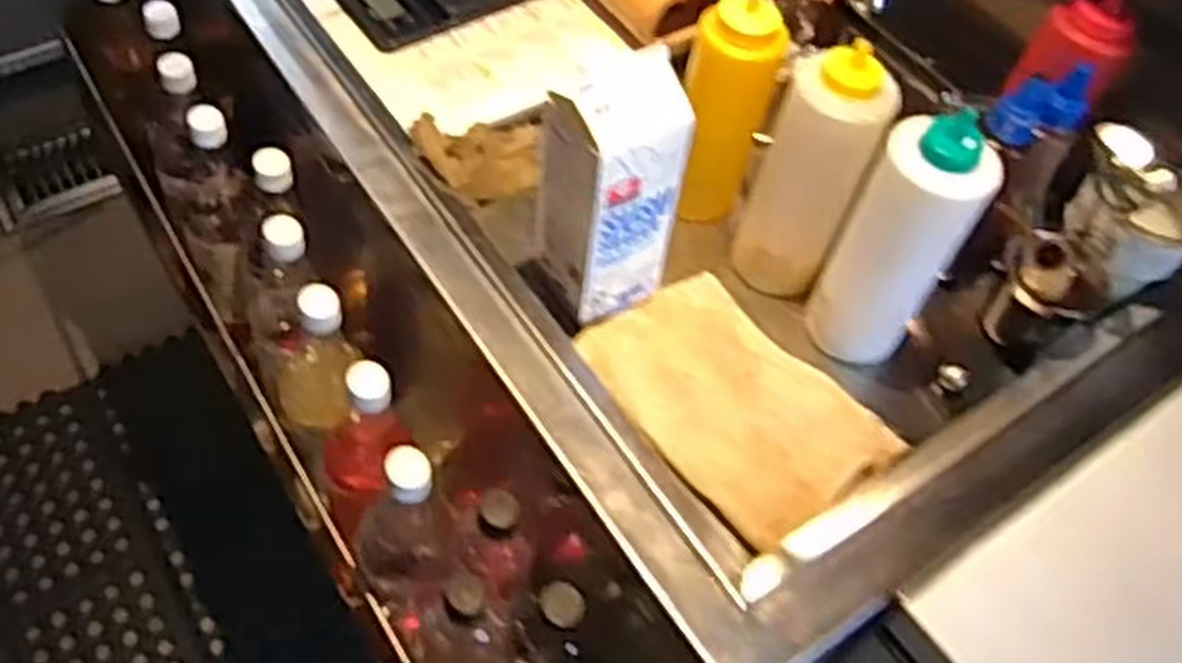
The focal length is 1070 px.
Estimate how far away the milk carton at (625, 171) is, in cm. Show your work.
Edge pixels: (624, 53), (606, 319)
Actual size ~ 19.0 cm
Size in pixels = sqrt((624 - 606)**2 + (319 - 53)**2) = 267 px
Distance from the camera = focal length * actual size / size in pixels = 1070 * 19.0 / 267 = 76.1 cm
